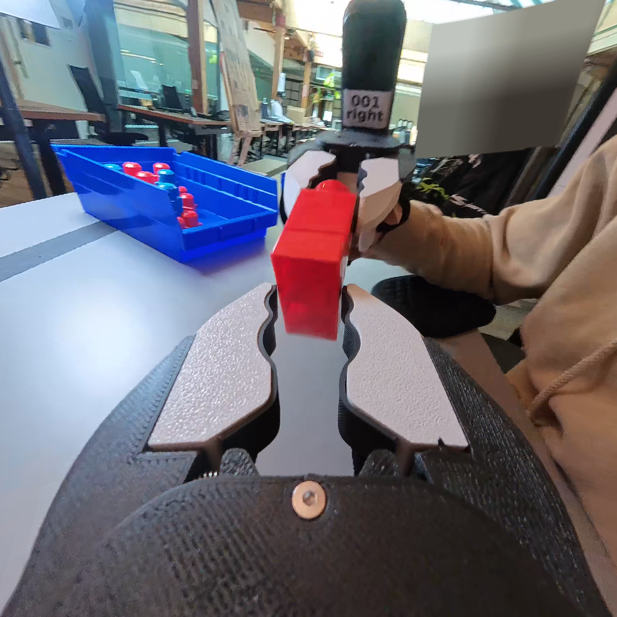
Find the depth of point (52,309). Measure in centimetres.
28.7 cm
Distance between the grey table at (83,316) and point (307,226) please
Measure in centimetres.
27.8 cm
Of point (307,226) and the grey table at (83,316), which has the smaller depth?
Point (307,226)
Which one is closer to the lens, point (188,440) or point (29,513), in this image?
Point (188,440)
Taking depth into account, what's the distance between point (123,144) and point (503,280) in centimetres?
433.2 cm
Determine whether point (123,144) is positioned at a distance of less than 200 cm from the camera. Yes or no?
No
